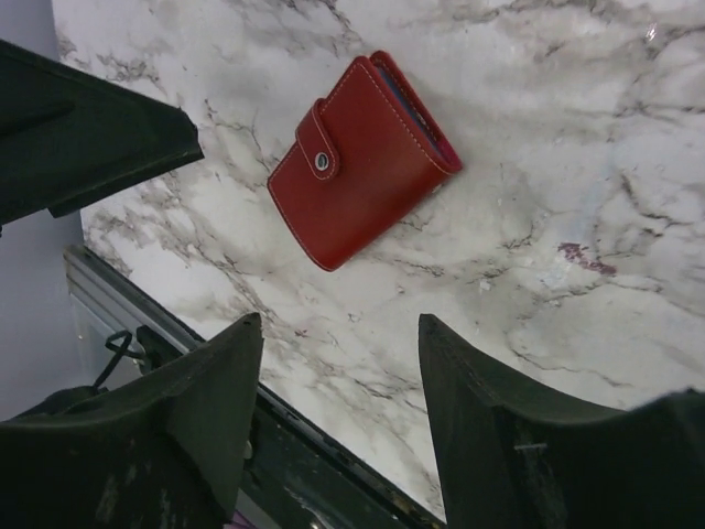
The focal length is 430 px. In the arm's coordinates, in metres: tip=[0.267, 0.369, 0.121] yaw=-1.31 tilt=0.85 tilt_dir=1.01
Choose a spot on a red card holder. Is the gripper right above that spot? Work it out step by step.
Red card holder: pixel (370, 153)
Going straight down, the gripper lands at: (466, 259)
Error right in the image: about -0.043 m
Error up in the image: about 0.055 m
Image right, in the arm's axes = (cos(yaw), sin(yaw)) = (cos(-1.31), sin(-1.31)) = (0.258, -0.966)
Image up, in the arm's axes = (-sin(yaw), cos(yaw)) = (0.966, 0.258)
Move = error right * image right + error up * image up = -0.043 * (0.258, -0.966) + 0.055 * (0.966, 0.258) = (0.042, 0.056) m
Goal = tip + move = (0.267, 0.369) + (0.042, 0.056) = (0.309, 0.425) m
Distance to move = sqrt(0.042^2 + 0.056^2) = 0.070 m
Lined up (within 0.02 m)? 0.070 >= 0.02, so no
